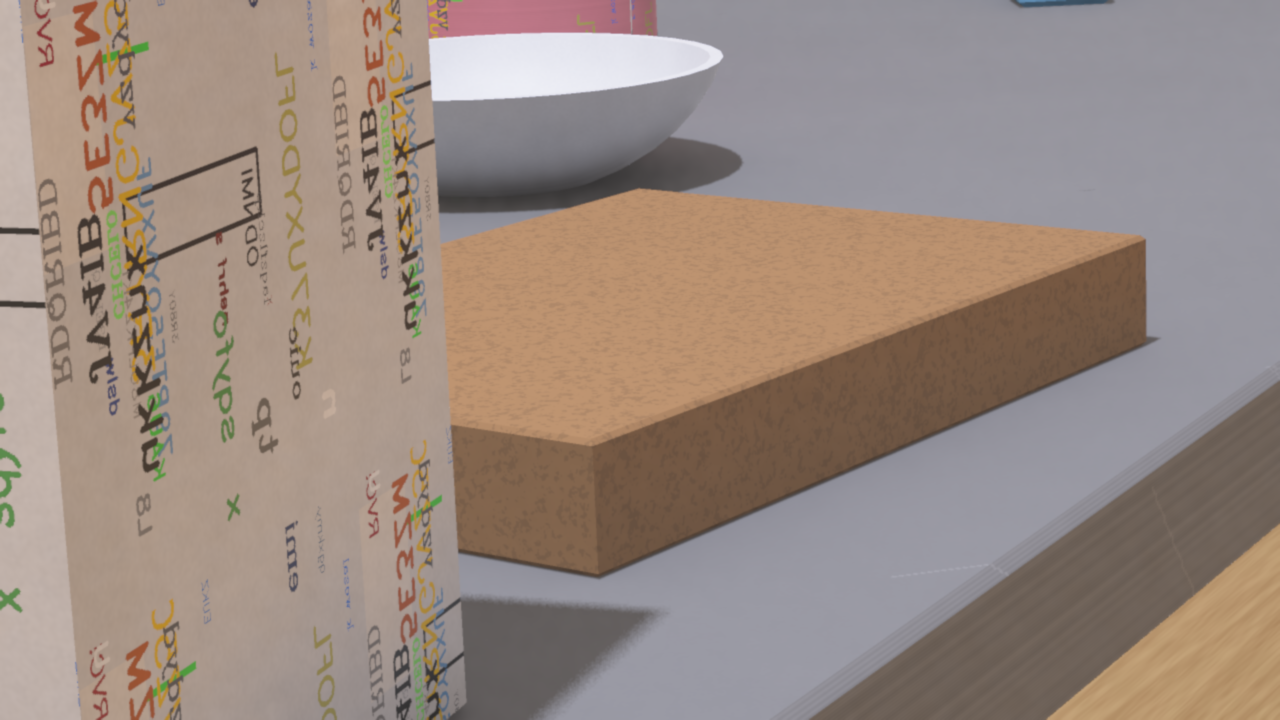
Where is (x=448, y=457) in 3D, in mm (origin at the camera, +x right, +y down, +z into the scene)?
(-24, 12, 402)

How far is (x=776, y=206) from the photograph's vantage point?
0.624 metres

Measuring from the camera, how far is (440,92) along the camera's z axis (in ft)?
2.697

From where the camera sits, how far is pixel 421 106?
0.390 meters

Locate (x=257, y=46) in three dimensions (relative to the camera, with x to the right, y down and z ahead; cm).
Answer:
(-4.1, -3.4, 34.9)

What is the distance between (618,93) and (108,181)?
42.0 centimetres

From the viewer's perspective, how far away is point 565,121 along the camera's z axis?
28.86 inches

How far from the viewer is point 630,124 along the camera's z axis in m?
0.744

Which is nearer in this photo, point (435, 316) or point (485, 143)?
point (435, 316)

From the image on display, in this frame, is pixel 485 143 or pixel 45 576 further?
pixel 485 143

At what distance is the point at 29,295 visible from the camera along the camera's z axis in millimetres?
309

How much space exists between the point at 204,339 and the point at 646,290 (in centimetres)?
22.0

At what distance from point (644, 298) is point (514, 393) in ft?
0.218

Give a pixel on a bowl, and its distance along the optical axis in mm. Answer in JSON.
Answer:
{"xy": [558, 123], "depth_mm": 733}

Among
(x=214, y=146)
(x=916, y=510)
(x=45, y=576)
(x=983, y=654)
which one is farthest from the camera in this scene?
(x=916, y=510)

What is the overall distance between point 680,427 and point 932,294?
0.083 metres

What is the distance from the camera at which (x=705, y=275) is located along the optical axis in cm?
56.4

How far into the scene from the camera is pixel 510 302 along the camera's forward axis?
54.9cm
